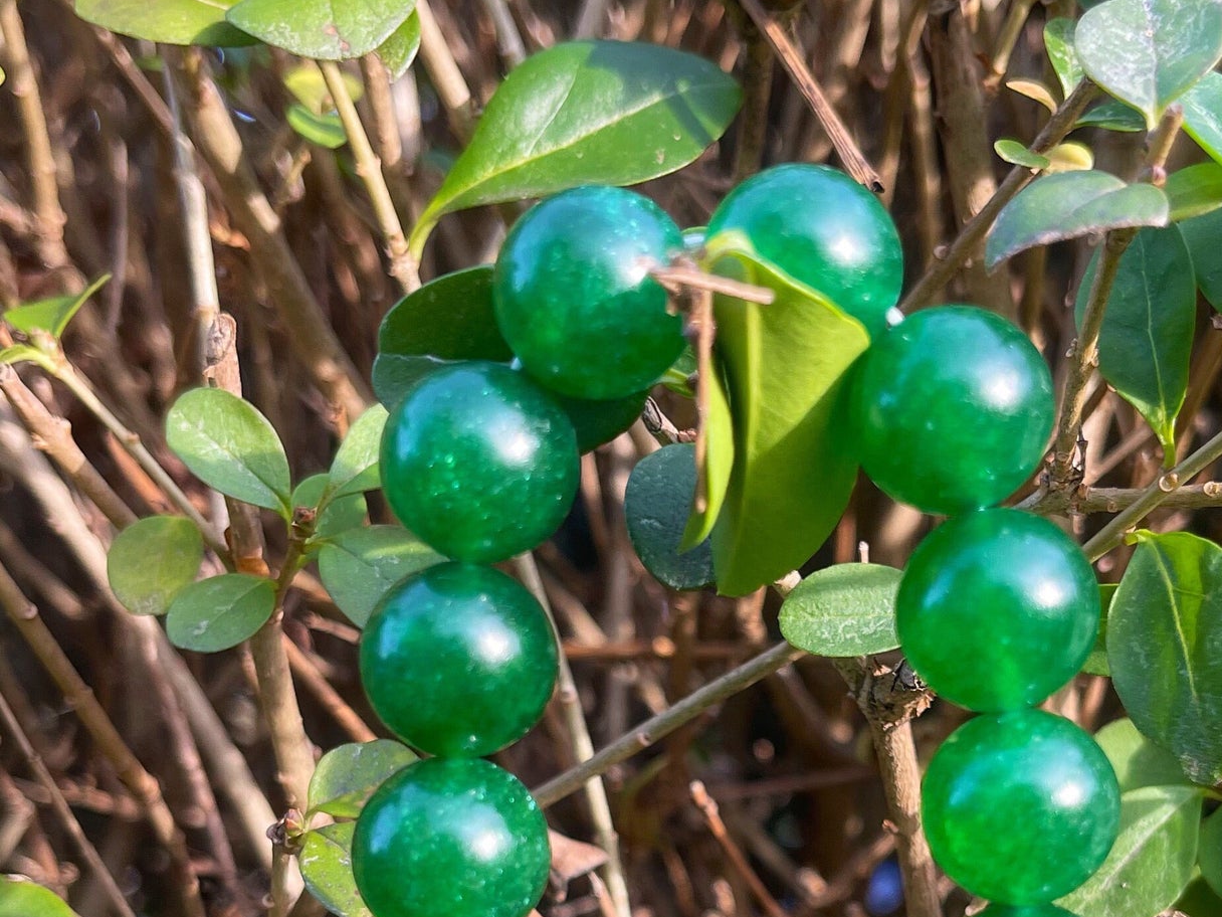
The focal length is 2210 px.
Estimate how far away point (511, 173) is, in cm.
15.5
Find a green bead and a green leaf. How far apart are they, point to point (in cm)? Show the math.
Green bead: pixel (591, 292), depth ≈ 12.9 cm
Green leaf: pixel (779, 421), depth ≈ 13.0 cm
Offset in the image plane ≈ 1.3 cm
Depth offset = 13.0 - 12.9 = 0.1 cm
Straight-line distance = sqrt(offset in the image plane^2 + depth offset^2) = sqrt(1.3^2 + 0.1^2) = 1.3 cm
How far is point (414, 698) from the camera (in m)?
0.137
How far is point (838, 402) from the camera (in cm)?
13.3
